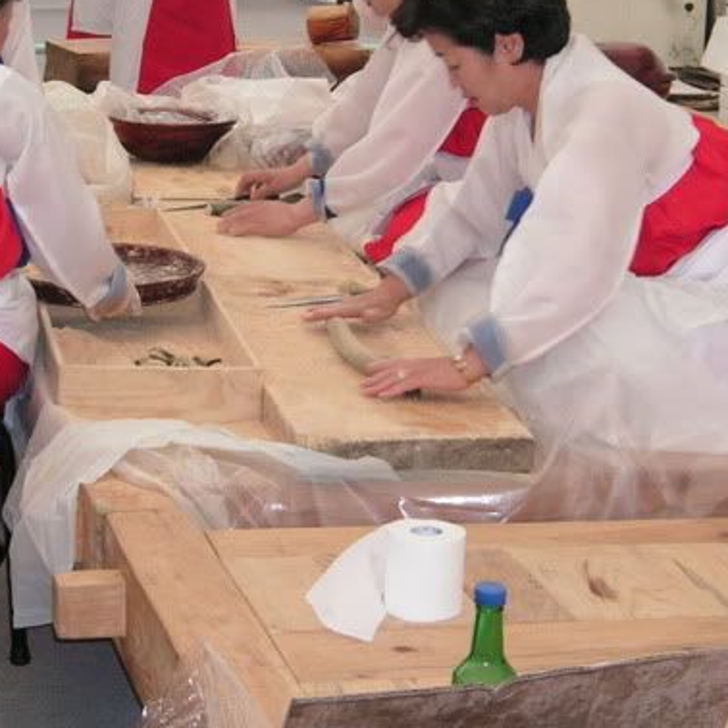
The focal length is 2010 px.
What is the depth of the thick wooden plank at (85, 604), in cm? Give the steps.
Edge pixels: (53, 605), (127, 606)
True size: about 9.3 cm
Apparent size = sqrt((127 - 53)^2 + (606 - 605)^2) = 74 px
Distance from the camera = focal length * true size / apparent size = 2010 * 9.3 / 74 = 252.6 cm
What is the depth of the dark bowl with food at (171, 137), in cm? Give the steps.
Edge pixels: (110, 120), (234, 124)
True size: about 27.6 cm
Apparent size = sqrt((234 - 110)^2 + (124 - 120)^2) = 124 px
Distance from the camera = focal length * true size / apparent size = 2010 * 27.6 / 124 = 447.4 cm
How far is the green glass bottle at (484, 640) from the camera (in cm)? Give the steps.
Edge pixels: (483, 581), (483, 686)
True size: about 9.8 cm
Apparent size = 686 - 581 = 105 px
Distance from the camera = focal length * true size / apparent size = 2010 * 9.8 / 105 = 187.6 cm
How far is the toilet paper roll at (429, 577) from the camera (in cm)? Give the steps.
Edge pixels: (424, 519), (424, 623)
True size: about 12.0 cm
Apparent size = 623 - 519 = 104 px
Distance from the camera = focal length * true size / apparent size = 2010 * 12.0 / 104 = 231.9 cm
